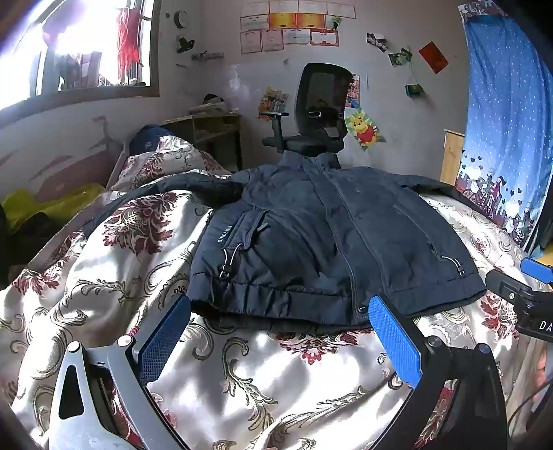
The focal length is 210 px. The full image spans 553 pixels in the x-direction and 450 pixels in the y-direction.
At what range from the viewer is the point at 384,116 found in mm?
1667

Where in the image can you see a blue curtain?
[512,121]

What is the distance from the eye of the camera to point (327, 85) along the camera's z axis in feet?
3.300

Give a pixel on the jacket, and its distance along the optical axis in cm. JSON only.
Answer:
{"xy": [328, 242], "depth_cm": 36.6}

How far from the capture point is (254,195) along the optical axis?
56.8cm

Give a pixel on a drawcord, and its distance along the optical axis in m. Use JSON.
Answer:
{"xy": [227, 265], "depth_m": 0.257}

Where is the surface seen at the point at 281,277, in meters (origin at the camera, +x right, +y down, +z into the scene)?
(0.006, 0.057, 0.271)

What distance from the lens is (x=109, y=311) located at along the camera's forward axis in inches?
7.31

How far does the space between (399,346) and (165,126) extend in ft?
3.786

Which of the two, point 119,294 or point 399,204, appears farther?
point 399,204

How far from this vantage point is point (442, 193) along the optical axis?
485 mm

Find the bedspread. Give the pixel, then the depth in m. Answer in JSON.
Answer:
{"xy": [283, 374], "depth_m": 0.194}

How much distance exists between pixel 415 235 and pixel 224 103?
1.952 m

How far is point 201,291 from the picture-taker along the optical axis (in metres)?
0.220

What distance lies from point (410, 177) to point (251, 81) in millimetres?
1803

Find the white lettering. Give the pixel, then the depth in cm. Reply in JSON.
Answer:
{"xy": [225, 233], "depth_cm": 32.7}

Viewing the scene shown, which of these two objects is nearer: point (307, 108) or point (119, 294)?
point (119, 294)

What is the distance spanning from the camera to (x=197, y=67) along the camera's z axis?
1466 mm

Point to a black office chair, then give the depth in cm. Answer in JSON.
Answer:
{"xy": [321, 107], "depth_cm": 109.1}

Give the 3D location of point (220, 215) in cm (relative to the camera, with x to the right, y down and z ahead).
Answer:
(-11.4, -3.6, 41.6)

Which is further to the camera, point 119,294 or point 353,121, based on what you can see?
point 353,121

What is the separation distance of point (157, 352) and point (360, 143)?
7.204 feet

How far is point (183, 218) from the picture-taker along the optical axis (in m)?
0.383
